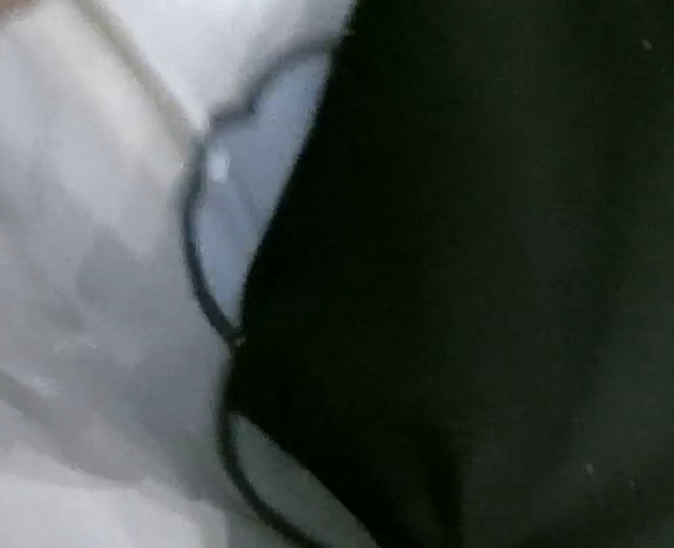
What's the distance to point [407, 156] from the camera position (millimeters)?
159 mm
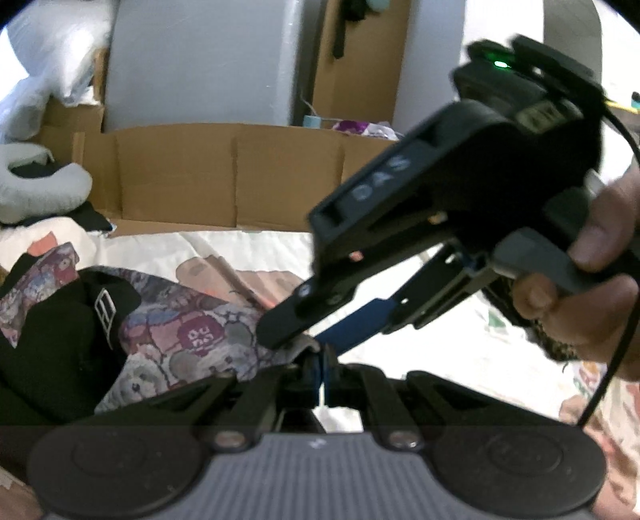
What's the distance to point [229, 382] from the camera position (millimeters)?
88 mm
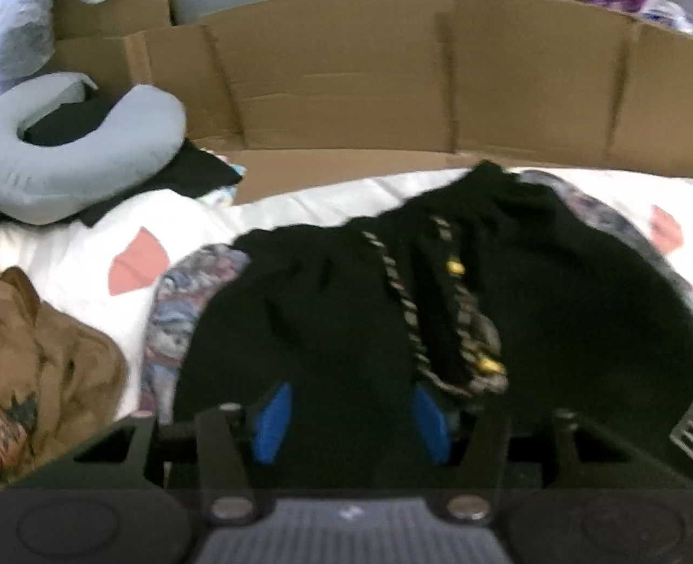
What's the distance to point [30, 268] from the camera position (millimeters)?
337 mm
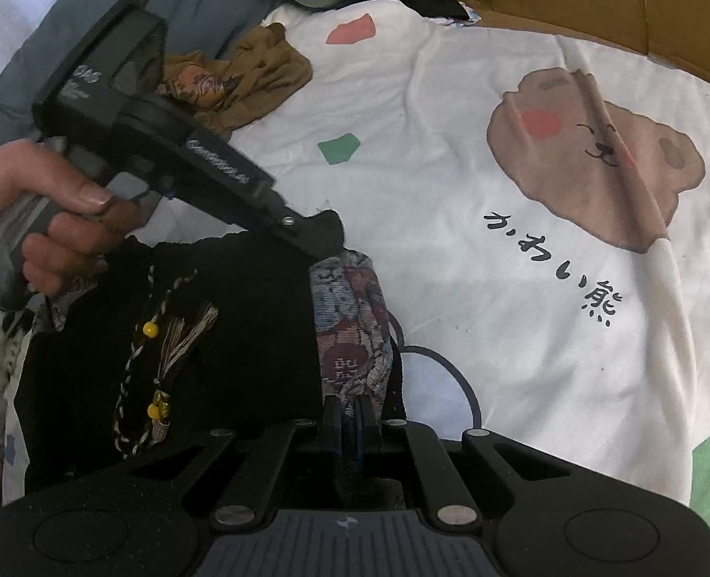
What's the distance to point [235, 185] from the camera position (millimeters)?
139 mm
